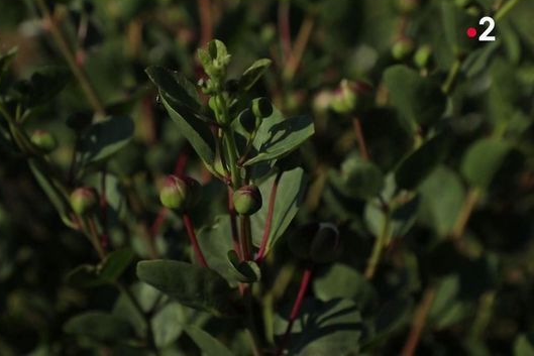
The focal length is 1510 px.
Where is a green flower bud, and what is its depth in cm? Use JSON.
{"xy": [316, 243], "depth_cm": 49.1}
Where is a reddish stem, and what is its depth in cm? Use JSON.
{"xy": [269, 219], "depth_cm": 46.0}
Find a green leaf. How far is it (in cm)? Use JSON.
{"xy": [184, 110], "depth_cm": 44.3}
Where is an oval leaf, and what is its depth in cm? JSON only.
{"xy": [188, 284], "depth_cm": 46.0}
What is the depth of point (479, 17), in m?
0.55
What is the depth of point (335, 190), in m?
0.57
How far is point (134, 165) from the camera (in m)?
0.61
